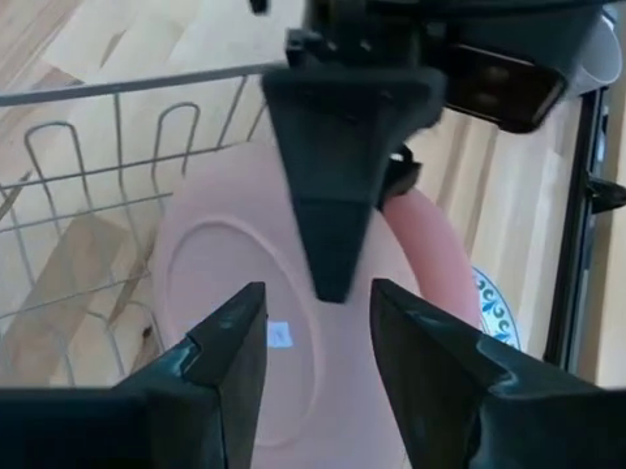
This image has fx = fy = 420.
Input: Where along the depth axis is the spot at pixel (432, 418), counting from the camera?
Output: 7.4 cm.
Input: Along the viewing direction, how far away is the spot at pixel (241, 435)?
Output: 7.5 cm.
Input: which is deeper the spot at pixel (539, 97) or the spot at pixel (38, 155)
Output: The spot at pixel (38, 155).
